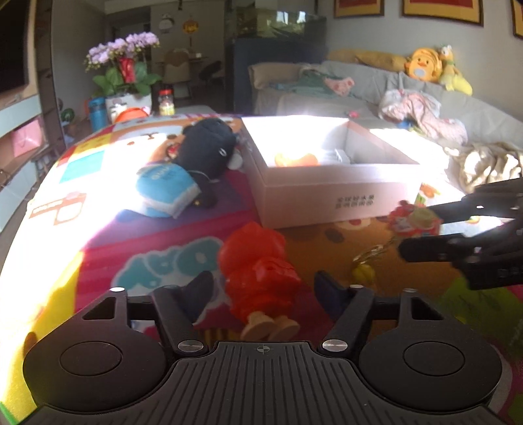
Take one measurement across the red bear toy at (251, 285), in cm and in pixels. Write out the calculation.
True span ≈ 4.5 cm
Edges: (226, 292), (296, 273)
Span in the image = √((296 − 226)² + (292 − 273)²) = 73 px
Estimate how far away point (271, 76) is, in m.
1.79
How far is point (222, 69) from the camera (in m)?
3.38
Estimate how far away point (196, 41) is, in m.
4.23
